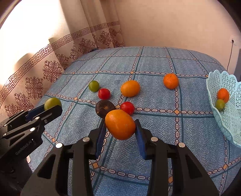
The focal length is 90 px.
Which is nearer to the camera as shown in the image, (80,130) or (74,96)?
(80,130)

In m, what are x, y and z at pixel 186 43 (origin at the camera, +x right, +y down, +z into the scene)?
(0.749, -0.625, 0.689)

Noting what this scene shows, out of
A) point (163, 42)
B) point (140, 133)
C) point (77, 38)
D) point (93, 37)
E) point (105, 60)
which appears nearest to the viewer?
point (140, 133)

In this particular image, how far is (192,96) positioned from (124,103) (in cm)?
16.5

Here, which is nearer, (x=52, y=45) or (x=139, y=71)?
(x=139, y=71)

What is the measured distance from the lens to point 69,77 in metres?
0.34

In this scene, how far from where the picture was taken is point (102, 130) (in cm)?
9.6

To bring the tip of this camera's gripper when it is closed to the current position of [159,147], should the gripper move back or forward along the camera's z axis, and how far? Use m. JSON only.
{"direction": "back", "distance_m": 0.065}

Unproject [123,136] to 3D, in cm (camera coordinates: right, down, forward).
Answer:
(0.4, 4.2, 10.0)

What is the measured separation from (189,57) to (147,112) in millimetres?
330

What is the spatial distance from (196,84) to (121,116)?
22.8 centimetres

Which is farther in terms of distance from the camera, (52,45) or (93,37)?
(93,37)

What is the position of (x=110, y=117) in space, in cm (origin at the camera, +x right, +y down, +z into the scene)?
(-1.0, 2.2, 10.6)

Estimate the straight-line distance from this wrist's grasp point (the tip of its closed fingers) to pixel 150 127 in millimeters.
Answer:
62

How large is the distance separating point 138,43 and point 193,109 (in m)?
1.07

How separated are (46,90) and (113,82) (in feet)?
1.43

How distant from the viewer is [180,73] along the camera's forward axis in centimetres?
22.8

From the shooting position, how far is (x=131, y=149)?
13.6 cm

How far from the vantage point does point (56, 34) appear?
1.159 feet

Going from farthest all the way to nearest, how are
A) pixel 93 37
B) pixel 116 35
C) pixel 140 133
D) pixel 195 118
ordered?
pixel 116 35 → pixel 93 37 → pixel 195 118 → pixel 140 133

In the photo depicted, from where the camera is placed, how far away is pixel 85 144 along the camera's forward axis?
2.75 inches

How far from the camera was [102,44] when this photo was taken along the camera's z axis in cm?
70.7

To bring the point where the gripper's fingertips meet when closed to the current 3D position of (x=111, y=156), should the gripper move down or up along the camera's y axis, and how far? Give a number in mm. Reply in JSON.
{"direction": "down", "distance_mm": 60}

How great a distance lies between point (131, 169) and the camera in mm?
113

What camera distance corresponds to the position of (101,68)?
1.057 feet

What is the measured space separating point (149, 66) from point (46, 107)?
29.5 centimetres

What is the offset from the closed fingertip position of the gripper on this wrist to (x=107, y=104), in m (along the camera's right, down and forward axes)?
(-0.024, -0.026, 0.056)
